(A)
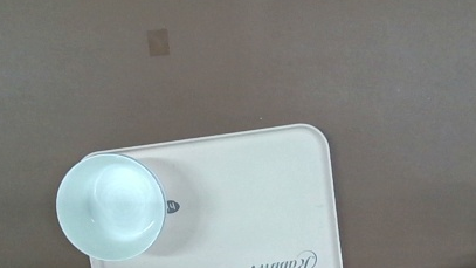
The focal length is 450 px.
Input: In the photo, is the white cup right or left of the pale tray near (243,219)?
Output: left
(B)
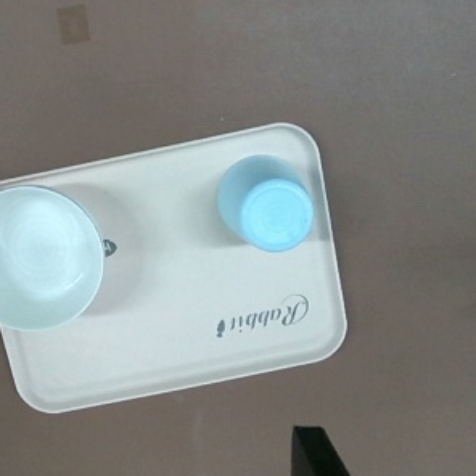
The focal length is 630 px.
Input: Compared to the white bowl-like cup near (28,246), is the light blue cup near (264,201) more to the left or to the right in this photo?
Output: right
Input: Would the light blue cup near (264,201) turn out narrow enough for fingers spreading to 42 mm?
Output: Nope.
